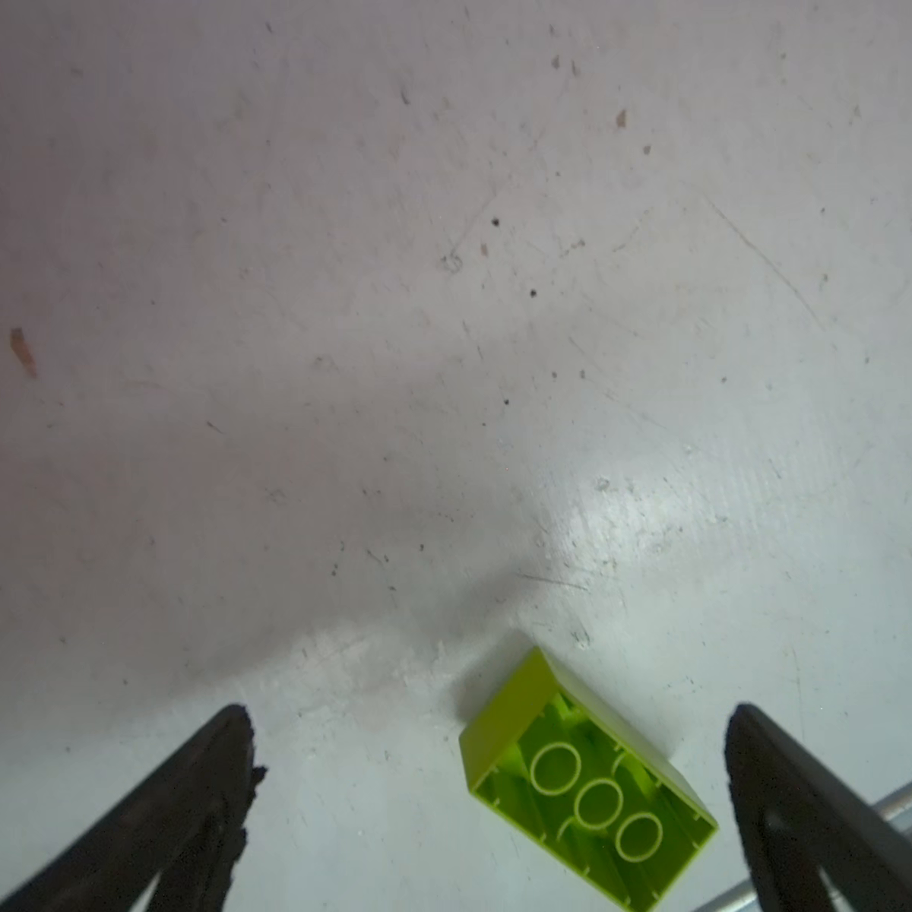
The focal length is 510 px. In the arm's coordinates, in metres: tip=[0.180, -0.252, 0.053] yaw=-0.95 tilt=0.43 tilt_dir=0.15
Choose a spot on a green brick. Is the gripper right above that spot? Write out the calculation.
Green brick: at (562, 767)
Going straight down, the gripper lands at: (450, 636)
Error right in the image: about 0.026 m
Error up in the image: about -0.027 m
Image right, in the arm's axes = (cos(yaw), sin(yaw)) = (cos(-0.95), sin(-0.95)) = (0.582, -0.813)
Image up, in the arm's axes = (-sin(yaw), cos(yaw)) = (0.813, 0.582)
Move = error right * image right + error up * image up = 0.026 * (0.582, -0.813) + (-0.027) * (0.813, 0.582) = (-0.007, -0.037) m
Target = tip + move = (0.180, -0.252) + (-0.007, -0.037) = (0.173, -0.289) m
Distance to move = sqrt((-0.007)^2 + (-0.037)^2) = 0.038 m
Lined up (within 0.02 m)? 0.038 >= 0.02, so no
